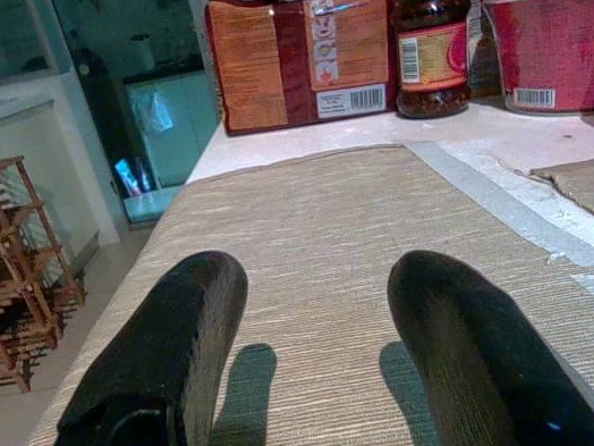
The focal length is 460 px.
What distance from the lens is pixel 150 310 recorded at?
0.250 ft

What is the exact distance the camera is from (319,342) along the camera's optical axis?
15.4 cm

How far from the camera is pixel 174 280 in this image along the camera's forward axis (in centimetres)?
8.6

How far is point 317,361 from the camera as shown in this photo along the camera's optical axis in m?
0.145

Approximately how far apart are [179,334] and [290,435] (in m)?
0.068

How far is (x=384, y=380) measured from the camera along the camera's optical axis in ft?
0.437

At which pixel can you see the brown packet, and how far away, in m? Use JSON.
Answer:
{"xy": [302, 52], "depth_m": 0.421}

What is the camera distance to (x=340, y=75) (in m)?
0.430

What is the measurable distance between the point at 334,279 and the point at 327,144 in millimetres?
213

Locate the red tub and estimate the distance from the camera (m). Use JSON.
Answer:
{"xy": [562, 36], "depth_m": 0.317}

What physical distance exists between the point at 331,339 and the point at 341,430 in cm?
3.8

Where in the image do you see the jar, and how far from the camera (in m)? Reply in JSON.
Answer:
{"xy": [432, 42], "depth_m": 0.372}

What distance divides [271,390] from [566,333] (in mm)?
91

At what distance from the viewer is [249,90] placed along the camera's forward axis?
1.448 ft

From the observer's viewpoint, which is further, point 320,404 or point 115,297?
point 115,297

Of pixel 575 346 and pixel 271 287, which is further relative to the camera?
pixel 271 287

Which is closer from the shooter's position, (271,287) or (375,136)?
(271,287)

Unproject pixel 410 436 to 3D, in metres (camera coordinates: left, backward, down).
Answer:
(-0.029, -0.115, 0.054)

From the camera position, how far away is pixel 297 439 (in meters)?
0.119

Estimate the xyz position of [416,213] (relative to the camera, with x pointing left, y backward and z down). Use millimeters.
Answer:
(-60, -231, -5)
